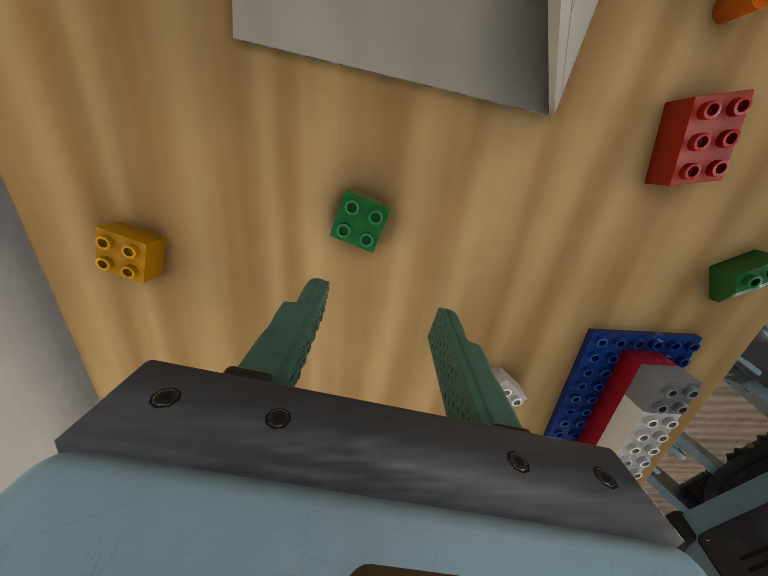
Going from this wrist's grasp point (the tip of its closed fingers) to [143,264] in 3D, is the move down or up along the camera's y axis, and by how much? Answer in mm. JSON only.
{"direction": "up", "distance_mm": 28}

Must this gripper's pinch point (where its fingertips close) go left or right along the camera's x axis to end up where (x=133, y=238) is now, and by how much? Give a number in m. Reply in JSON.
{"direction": "left", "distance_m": 0.168}

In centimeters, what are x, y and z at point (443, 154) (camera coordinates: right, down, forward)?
(3.9, -8.8, 18.6)

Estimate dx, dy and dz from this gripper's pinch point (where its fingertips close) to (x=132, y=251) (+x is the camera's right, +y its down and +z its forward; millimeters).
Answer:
(-167, -36, 37)

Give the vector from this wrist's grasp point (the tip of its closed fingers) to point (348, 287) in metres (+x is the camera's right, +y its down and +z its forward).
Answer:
(-0.027, -0.012, 0.074)

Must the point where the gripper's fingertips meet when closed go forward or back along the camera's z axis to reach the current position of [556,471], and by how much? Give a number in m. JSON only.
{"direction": "back", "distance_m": 0.092}

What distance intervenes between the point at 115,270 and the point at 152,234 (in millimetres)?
35

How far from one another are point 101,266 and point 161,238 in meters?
0.04

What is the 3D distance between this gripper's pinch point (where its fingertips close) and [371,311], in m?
0.08

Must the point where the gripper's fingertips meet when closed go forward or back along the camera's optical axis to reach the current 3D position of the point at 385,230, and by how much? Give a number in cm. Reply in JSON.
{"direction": "forward", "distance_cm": 5.5}

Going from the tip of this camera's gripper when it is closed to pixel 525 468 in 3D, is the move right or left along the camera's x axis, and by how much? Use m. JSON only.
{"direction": "right", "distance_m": 0.031}

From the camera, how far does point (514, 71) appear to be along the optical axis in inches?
6.51

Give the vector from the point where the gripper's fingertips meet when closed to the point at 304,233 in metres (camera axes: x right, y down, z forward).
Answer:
(-0.057, -0.052, 0.056)

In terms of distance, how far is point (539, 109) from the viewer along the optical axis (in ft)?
0.57

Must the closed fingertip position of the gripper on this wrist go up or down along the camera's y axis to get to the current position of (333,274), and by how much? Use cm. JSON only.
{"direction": "up", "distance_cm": 2.2}

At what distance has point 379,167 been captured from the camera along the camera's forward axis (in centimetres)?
18.9

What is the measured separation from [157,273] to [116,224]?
0.04m

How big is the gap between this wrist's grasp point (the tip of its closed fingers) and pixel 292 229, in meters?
0.10

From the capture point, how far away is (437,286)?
22.6 centimetres

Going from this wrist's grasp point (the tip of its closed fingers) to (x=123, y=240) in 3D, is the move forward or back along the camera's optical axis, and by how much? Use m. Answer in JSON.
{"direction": "forward", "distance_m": 0.038}
